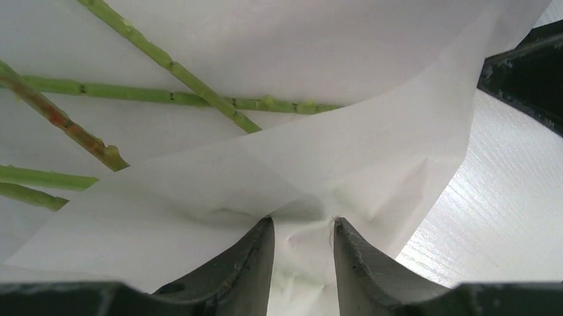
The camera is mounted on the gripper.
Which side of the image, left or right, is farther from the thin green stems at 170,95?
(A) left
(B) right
(B)
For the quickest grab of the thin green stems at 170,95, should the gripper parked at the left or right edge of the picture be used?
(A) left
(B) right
(A)
